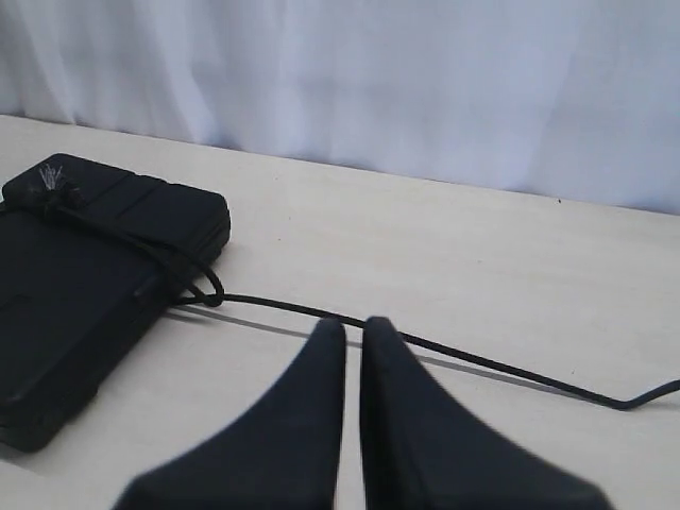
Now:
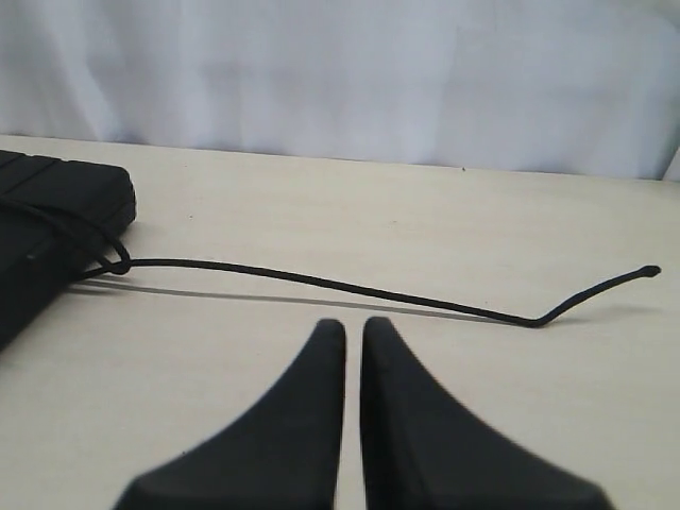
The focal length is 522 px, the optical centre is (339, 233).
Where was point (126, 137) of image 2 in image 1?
[222, 141]
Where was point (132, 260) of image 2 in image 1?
[225, 295]
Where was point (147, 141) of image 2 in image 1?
[241, 147]
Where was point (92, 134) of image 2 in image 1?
[191, 136]
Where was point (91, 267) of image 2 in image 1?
[187, 294]
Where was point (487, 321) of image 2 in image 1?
[570, 396]
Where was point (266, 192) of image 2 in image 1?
[351, 215]
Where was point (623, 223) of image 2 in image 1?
out of view
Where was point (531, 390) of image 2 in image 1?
[612, 487]
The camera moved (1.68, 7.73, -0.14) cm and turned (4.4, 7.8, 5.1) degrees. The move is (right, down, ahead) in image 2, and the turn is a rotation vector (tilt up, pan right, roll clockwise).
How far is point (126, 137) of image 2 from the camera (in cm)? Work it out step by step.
Same point in image 1: (222, 141)
Lens distortion: small
Without the rotation = (222, 141) rotated by (-4.4, -7.8, -5.1) degrees = (140, 193)
Disparity in y = 193 - 137 = 56 px
Pixels from centre = 193 - 233 = -40 px
Depth = (focal length * move down - pixels from centre * move ahead) / disparity = (522 * 7.73 - (-40) * (-0.14)) / 56 = (4035.06 - 5.6) / 56 = 4029.46 / 56 = 72.0 cm
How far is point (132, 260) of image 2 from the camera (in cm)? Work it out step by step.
Same point in image 1: (225, 295)
Lens distortion: small
Without the rotation = (225, 295) rotated by (-4.4, -7.8, -5.1) degrees = (154, 353)
Disparity in y = 353 - 260 = 93 px
Pixels from centre = 353 - 233 = 120 px
Depth = (focal length * move down - pixels from centre * move ahead) / disparity = (522 * 7.73 - 120 * (-0.14)) / 93 = (4035.06 - (-16.8)) / 93 = 4051.86 / 93 = 43.6 cm
